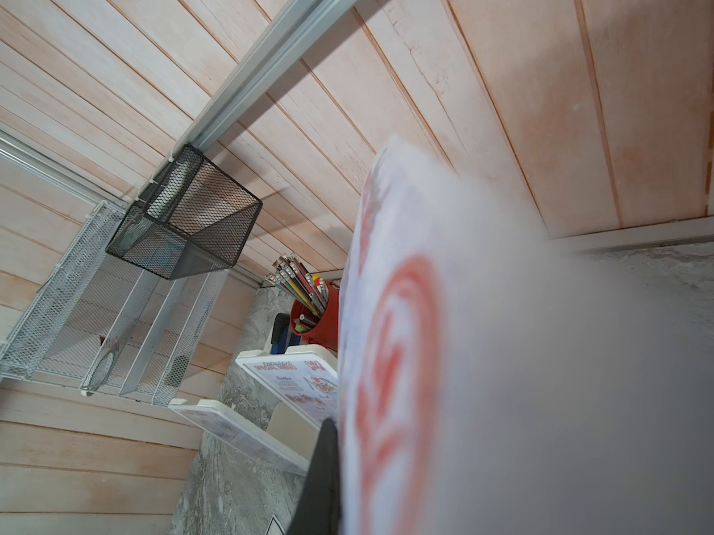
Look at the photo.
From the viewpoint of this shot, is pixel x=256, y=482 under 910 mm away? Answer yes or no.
yes
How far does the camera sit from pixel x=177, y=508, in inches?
28.2 in.
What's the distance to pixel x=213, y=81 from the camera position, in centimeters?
Pixel x=213, y=81 sits about 35.5 cm away.
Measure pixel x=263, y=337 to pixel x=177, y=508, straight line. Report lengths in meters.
That's roughly 0.431 m.
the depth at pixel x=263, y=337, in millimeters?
777 mm, roughly.
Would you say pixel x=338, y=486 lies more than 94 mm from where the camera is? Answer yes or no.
no
